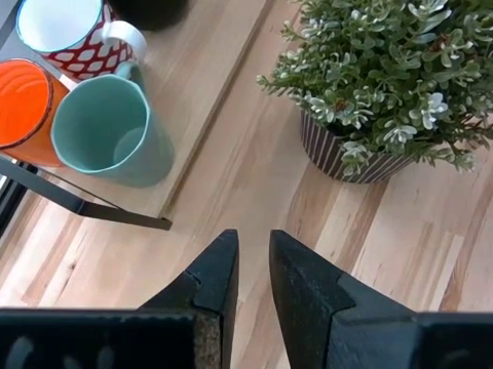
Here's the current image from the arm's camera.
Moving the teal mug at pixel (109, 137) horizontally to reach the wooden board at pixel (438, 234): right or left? right
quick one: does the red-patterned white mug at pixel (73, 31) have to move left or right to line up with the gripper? right
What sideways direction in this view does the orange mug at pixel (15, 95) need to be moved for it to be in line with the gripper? right
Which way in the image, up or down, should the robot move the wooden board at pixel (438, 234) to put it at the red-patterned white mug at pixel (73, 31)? up
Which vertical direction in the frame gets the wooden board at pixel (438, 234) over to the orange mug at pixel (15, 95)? up
